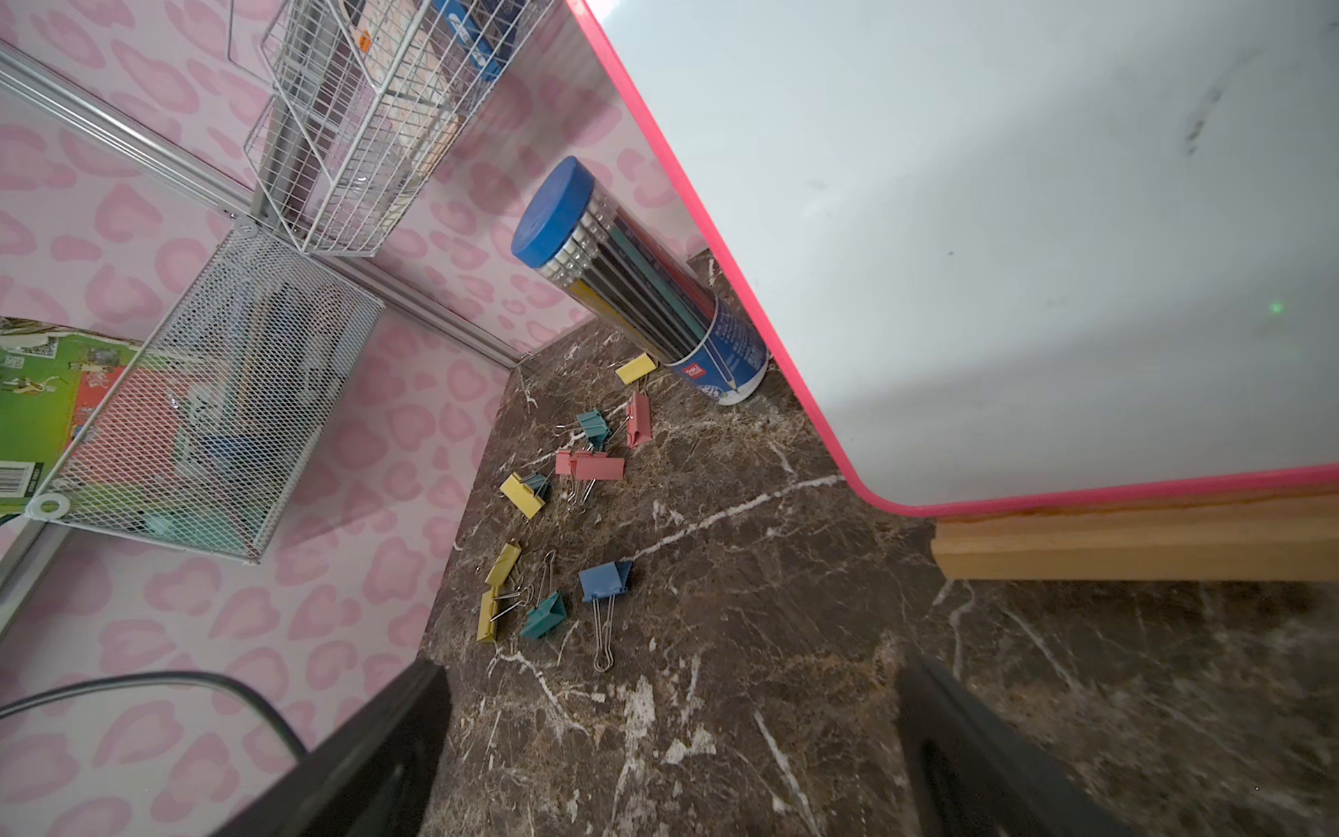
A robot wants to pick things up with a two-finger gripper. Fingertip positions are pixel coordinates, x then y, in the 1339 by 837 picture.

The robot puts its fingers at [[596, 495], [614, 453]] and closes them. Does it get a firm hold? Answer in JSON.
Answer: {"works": true}

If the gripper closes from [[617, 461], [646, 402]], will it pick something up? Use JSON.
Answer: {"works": false, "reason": "misses"}

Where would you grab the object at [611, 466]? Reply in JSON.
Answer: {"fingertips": [[596, 493], [615, 455]]}

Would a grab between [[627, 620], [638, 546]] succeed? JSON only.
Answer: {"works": false, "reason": "slips"}

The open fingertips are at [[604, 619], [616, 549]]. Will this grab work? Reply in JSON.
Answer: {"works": true}

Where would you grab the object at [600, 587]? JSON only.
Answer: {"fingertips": [[607, 613], [610, 559]]}

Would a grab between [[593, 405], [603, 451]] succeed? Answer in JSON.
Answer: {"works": true}

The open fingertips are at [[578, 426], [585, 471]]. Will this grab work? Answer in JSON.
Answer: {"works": false, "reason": "misses"}

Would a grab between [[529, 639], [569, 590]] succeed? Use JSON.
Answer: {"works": true}

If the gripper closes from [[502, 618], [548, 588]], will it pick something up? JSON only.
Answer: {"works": false, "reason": "misses"}

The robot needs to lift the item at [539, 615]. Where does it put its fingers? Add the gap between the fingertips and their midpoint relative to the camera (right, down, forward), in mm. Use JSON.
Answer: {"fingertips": [[525, 642], [572, 583]], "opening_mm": 81, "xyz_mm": [-114, 179, 464]}

